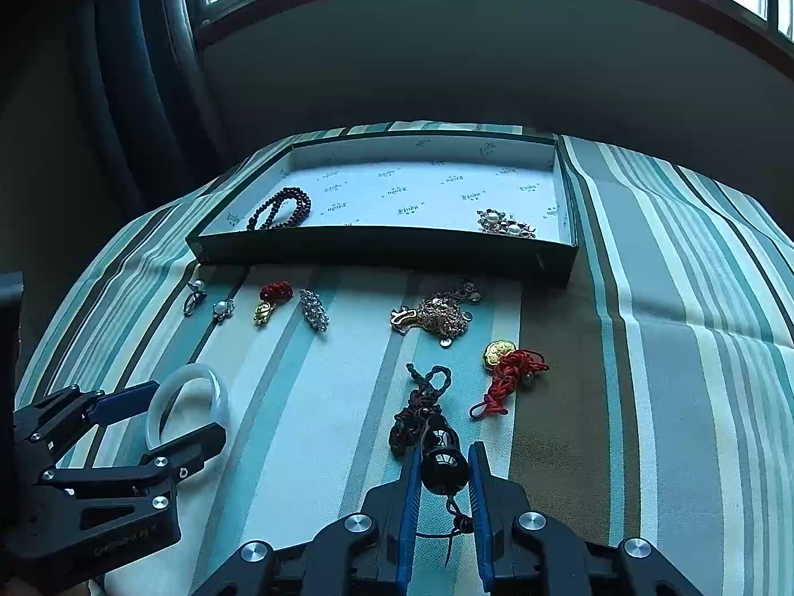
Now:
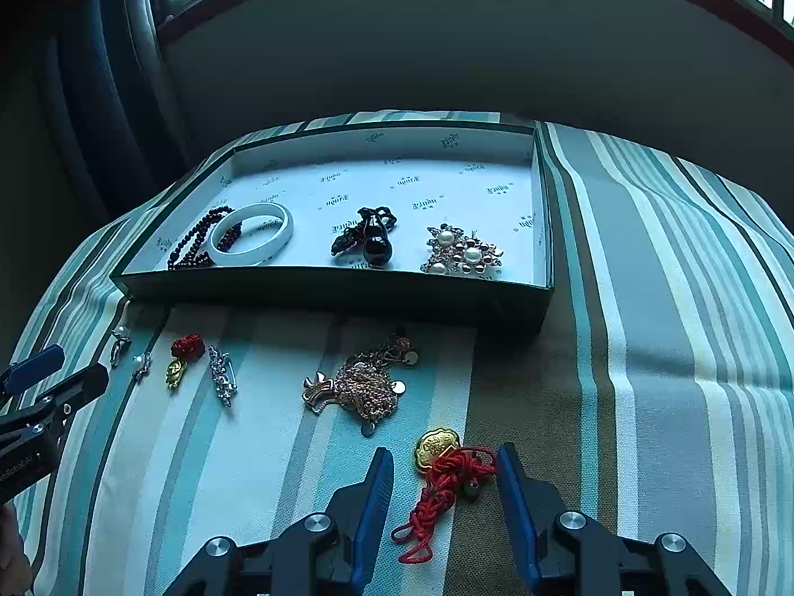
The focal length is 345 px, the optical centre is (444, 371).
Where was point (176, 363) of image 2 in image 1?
[265, 304]
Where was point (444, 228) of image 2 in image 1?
[490, 212]
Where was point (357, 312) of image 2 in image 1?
[430, 266]
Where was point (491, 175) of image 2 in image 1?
[521, 177]
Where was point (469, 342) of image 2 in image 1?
[517, 289]
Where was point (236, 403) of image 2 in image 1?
[329, 330]
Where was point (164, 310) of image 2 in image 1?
[242, 268]
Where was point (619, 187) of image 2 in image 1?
[625, 189]
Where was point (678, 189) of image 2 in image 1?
[676, 191]
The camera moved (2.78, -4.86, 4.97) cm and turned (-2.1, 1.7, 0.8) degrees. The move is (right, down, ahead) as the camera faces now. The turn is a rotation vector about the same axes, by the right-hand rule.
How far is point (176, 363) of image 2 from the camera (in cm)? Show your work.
Match in image 1: (265, 304)
Lens distortion: too large to triangulate
Depth by eye ≈ 16.3 cm
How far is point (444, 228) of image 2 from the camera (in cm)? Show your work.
Match in image 1: (490, 212)
Lens distortion: too large to triangulate
Depth by eye ≈ 19.2 cm
